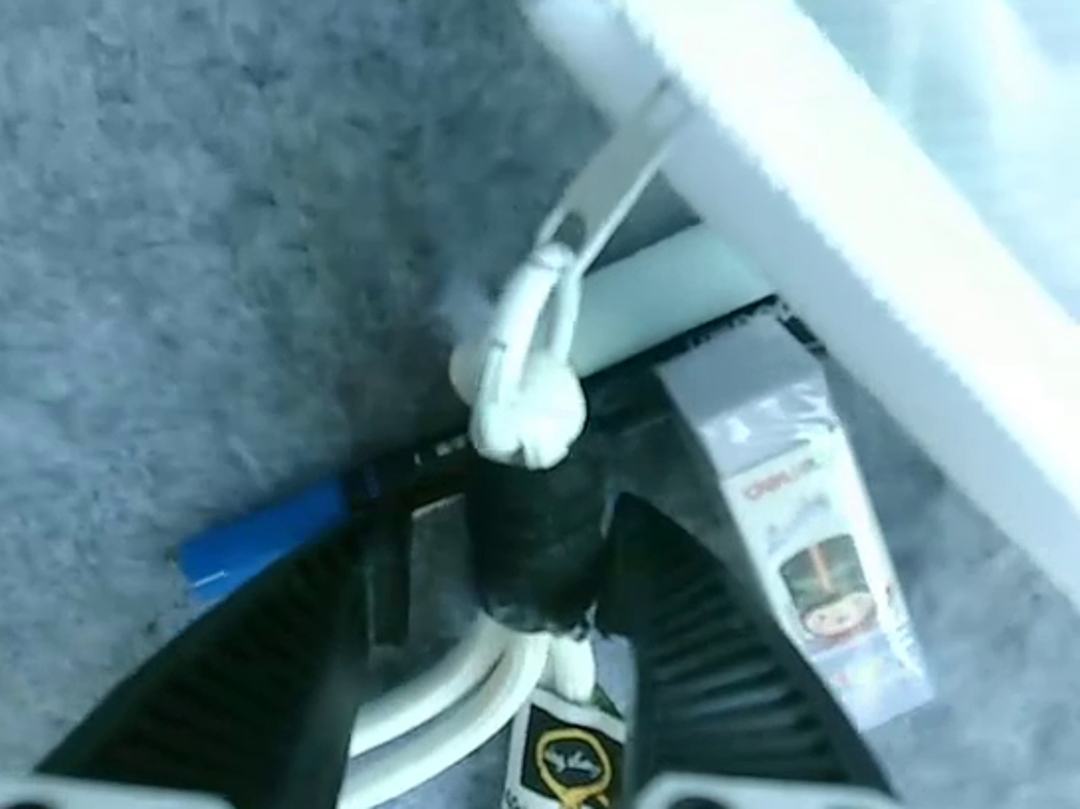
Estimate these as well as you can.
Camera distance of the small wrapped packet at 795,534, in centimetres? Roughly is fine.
About 11 cm
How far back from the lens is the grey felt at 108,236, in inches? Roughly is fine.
About 5 in
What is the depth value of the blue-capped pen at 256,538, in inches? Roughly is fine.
About 5 in
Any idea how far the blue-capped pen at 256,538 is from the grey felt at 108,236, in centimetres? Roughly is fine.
About 4 cm
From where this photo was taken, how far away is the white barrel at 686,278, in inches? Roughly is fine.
About 4 in
